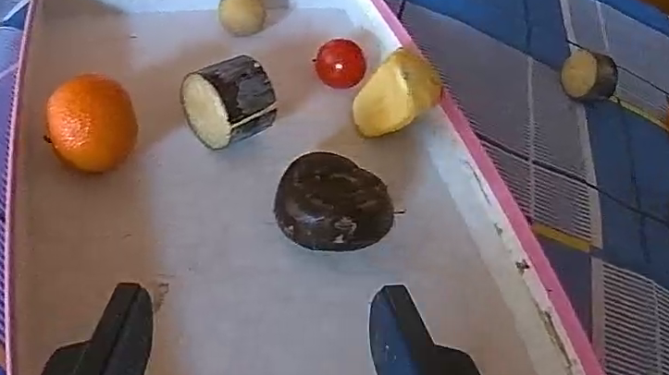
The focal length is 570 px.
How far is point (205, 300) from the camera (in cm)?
20.0
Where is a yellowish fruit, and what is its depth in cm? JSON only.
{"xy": [403, 85], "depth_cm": 23.8}
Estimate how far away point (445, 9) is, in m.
0.372
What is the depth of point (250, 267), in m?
0.212
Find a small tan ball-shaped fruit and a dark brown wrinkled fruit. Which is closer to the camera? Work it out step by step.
Small tan ball-shaped fruit: at (244, 14), depth ~ 30.0 cm
Dark brown wrinkled fruit: at (332, 202), depth ~ 20.6 cm
Compare the depths: 20.6 < 30.0
Answer: dark brown wrinkled fruit
